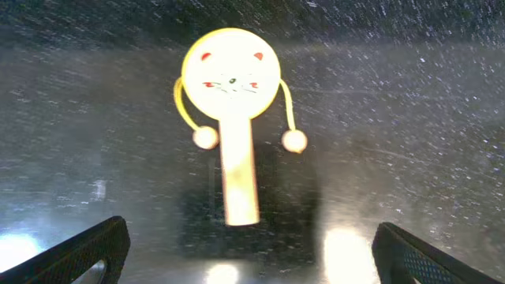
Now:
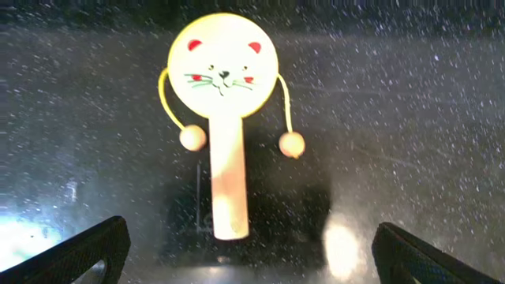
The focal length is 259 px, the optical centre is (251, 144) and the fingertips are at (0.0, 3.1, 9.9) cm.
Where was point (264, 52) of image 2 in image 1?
[267, 60]
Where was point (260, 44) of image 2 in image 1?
[263, 54]
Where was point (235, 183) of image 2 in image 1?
[245, 176]
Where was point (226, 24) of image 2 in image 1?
[233, 37]
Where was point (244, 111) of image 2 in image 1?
[251, 113]
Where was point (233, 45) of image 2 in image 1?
[240, 55]
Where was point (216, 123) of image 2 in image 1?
[226, 124]
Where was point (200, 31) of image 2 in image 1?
[209, 45]
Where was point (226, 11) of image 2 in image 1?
[233, 26]
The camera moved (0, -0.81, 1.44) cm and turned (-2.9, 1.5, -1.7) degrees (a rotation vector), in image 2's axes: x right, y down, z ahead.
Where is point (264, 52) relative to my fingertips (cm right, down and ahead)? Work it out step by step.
In image 1: (267, 60)
Lens distortion: small
Corrected for the turn = (267, 60) rotated by (2.9, -1.5, 1.7) degrees = (263, 46)
Disparity in y = 46 - 52 = -6 px, too small to triangulate
Depth ≈ 11.8 cm
Right of the camera = (x - centre x) · depth / focal length = (264 - 251) · 11.8 / 259 = 0.6 cm
Down from the camera = (y - centre y) · depth / focal length = (52 - 144) · 11.8 / 259 = -4.2 cm
From the fingertips = (right, down, depth) - fingertips = (0.6, -4.2, 11.8) - (0.0, 3.1, 9.9) = (0.6, -7.3, 1.9) cm
Between the fingers? no
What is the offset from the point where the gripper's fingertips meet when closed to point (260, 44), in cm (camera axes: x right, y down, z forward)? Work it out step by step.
In image 1: (263, 54)
Lens distortion: small
Corrected for the turn = (263, 54) rotated by (2.9, -1.5, 1.7) degrees = (259, 39)
Disparity in y = 39 - 44 = -5 px, too small to triangulate
Depth ≈ 11.8 cm
Right of the camera = (x - centre x) · depth / focal length = (260 - 251) · 11.8 / 259 = 0.4 cm
Down from the camera = (y - centre y) · depth / focal length = (44 - 144) · 11.8 / 259 = -4.6 cm
From the fingertips = (right, down, depth) - fingertips = (0.4, -4.6, 11.8) - (0.0, 3.1, 9.9) = (0.4, -7.7, 1.9) cm
Between the fingers? no
